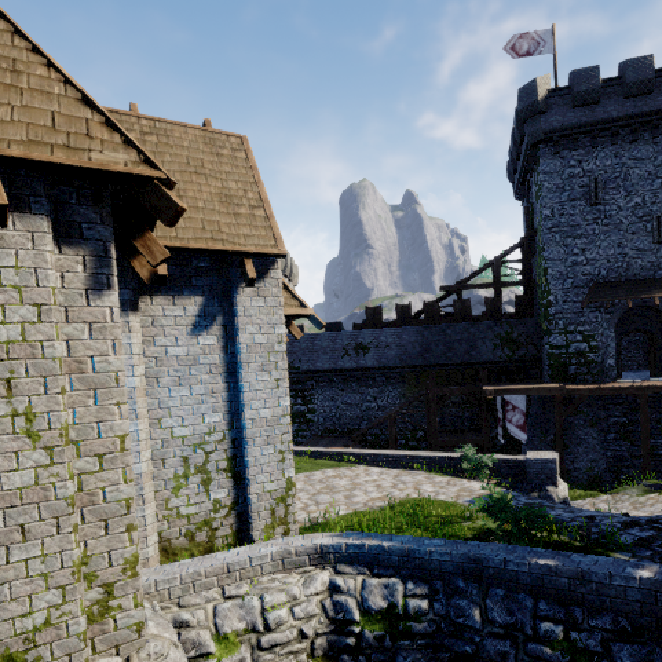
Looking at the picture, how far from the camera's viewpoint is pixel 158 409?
8.24 m

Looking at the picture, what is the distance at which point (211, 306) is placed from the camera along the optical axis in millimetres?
8827

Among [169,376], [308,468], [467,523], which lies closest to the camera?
[169,376]

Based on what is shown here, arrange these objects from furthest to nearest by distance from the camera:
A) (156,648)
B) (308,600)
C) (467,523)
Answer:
(467,523), (308,600), (156,648)

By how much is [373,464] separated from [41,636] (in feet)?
44.1

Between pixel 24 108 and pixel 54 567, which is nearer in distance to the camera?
pixel 54 567

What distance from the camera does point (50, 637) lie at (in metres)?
4.59

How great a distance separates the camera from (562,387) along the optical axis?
71.6 feet

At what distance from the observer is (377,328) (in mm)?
30517

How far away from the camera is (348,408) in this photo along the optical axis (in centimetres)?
3023

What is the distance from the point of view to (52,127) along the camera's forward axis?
517cm

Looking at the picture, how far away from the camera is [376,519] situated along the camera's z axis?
9054mm

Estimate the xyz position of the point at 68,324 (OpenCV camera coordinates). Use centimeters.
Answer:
(-287, -4, 514)

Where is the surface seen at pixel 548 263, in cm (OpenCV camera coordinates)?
(1270, -386, 2516)

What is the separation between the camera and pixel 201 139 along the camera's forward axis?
33.9 feet

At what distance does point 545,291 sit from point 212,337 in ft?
73.3

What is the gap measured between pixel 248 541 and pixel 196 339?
4177 mm

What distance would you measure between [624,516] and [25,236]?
1199 centimetres

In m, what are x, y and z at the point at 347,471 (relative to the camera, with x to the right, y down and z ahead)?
(0.57, 4.72, 14.32)

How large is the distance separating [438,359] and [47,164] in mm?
25892

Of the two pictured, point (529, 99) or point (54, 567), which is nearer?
point (54, 567)

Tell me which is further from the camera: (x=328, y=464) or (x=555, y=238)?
(x=555, y=238)

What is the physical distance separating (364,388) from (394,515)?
2025 cm
